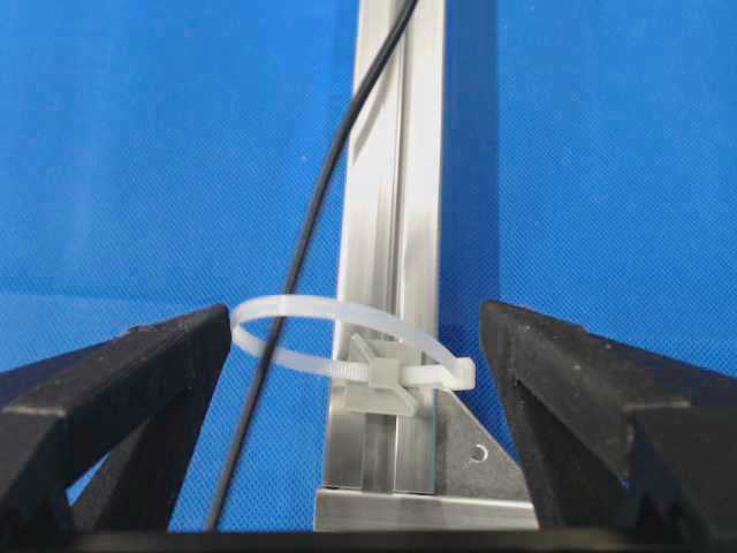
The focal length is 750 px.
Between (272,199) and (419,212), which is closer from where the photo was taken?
(419,212)

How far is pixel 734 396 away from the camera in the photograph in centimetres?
9.2

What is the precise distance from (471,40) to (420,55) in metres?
0.047

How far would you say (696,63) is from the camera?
284mm

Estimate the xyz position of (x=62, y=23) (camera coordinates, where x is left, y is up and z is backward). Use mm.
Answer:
(116, 102, -289)

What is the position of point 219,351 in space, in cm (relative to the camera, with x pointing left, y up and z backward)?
(2.9, -1.3, -15.2)

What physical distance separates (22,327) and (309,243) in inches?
3.76

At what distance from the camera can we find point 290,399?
0.758ft

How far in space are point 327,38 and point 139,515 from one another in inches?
8.42

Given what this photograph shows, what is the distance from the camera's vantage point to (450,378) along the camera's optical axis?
0.629ft

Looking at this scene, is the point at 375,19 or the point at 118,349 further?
the point at 375,19

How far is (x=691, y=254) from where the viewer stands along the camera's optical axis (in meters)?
0.252

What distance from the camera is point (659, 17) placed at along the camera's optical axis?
0.960 feet

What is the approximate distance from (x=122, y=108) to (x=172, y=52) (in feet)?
0.099

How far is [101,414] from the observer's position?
0.095 meters

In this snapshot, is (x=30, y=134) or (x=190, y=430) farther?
(x=30, y=134)

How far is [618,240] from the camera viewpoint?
25.4cm
